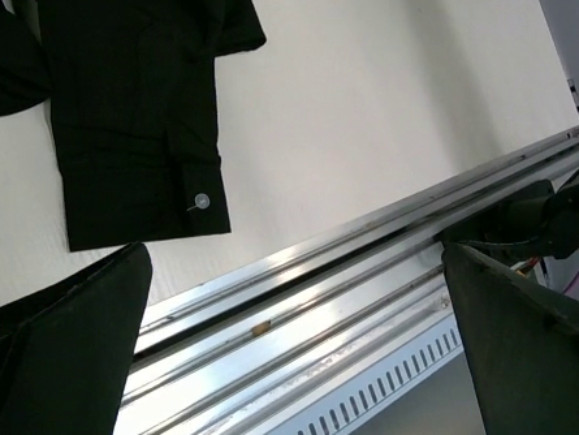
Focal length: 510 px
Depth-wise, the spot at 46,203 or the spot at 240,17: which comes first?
the spot at 46,203

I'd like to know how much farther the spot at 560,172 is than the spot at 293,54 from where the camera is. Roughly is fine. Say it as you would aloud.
one hundred eighty millimetres

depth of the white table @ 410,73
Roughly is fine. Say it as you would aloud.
five hundred twenty-nine millimetres

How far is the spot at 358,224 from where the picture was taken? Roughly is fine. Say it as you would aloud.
four hundred seventy-one millimetres

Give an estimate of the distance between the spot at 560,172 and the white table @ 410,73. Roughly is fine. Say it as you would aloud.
two hundred sixty-three millimetres

